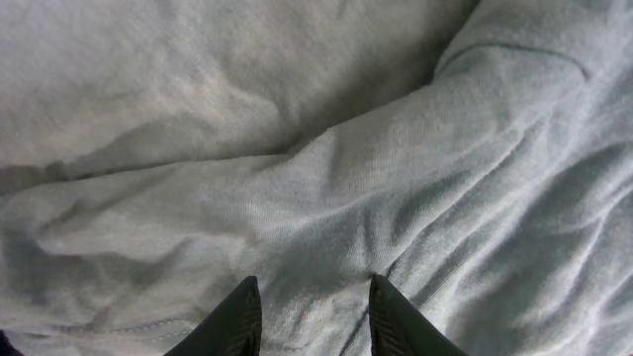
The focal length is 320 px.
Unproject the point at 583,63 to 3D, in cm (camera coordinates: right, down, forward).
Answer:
(5.4, -2.3, 6.4)

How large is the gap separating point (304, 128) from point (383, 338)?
0.061 meters

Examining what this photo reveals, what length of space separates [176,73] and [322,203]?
0.199ft

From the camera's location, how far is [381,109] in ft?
0.251

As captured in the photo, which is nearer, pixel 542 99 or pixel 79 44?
pixel 542 99

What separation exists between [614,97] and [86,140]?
157 millimetres

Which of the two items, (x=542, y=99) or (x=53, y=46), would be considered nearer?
(x=542, y=99)

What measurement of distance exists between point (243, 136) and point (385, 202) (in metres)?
0.048

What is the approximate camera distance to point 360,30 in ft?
0.281

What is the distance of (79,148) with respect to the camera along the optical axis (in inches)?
4.33

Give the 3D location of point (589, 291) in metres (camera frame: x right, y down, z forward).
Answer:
(0.077, 0.032, 0.090)

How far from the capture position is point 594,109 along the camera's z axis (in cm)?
8.3

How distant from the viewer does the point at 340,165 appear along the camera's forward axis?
0.255ft

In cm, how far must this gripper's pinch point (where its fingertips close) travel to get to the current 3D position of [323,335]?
2.5

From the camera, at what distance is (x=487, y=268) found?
9.8cm

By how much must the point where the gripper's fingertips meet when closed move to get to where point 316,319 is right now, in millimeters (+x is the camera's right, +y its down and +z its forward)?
(0, 9, 1)

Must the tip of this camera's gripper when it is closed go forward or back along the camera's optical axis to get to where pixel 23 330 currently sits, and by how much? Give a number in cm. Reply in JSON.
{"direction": "forward", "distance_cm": 2.0}

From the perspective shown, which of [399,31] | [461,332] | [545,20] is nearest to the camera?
[545,20]

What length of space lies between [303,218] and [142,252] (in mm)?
59

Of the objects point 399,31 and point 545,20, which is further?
point 399,31

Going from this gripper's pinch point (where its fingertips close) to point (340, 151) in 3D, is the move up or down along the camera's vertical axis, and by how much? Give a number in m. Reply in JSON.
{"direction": "up", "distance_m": 0.040}

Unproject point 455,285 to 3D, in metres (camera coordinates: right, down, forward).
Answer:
(0.043, 0.033, 0.100)

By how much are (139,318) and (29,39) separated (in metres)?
0.097

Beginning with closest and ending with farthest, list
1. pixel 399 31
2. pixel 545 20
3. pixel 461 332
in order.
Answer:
pixel 545 20 → pixel 399 31 → pixel 461 332

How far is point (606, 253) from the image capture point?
0.089m

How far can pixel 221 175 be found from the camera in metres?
0.084

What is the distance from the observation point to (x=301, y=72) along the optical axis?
0.092m
